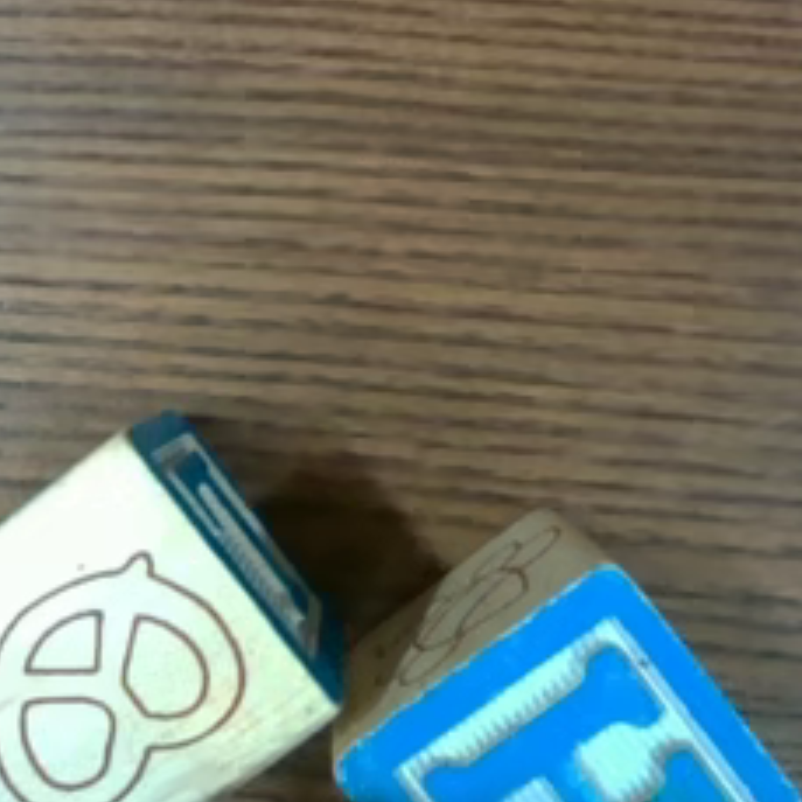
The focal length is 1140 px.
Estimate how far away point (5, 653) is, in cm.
9.2
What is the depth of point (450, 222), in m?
0.118
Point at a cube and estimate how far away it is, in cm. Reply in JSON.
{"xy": [103, 670], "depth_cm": 9.2}
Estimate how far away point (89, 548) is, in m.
0.091
